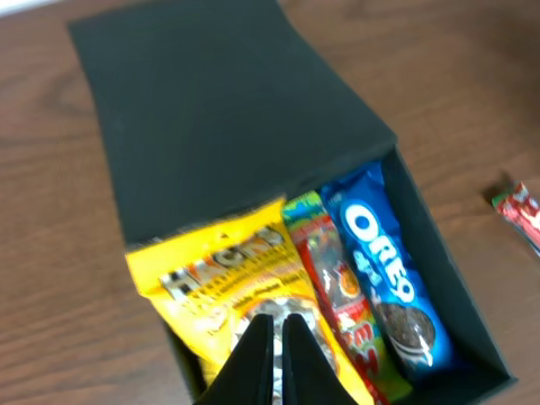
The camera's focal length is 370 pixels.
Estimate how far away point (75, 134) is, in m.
0.323
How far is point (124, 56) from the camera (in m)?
0.336
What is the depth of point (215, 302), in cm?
22.3
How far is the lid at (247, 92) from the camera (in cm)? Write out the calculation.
Physical size: about 19.8 cm
Edge pixels: (102, 134), (331, 69)
Size in pixels = sqrt((331 - 102)^2 + (134 - 69)^2) = 238 px
Depth = focal length * physical size / size in pixels = 370 * 19.8 / 238 = 30.8 cm
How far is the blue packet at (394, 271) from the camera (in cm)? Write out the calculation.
Physical size: about 4.4 cm
Edge pixels: (361, 284), (413, 264)
Size in pixels = sqrt((413 - 361)^2 + (284 - 264)^2) = 56 px
Depth = focal length * physical size / size in pixels = 370 * 4.4 / 56 = 29.1 cm
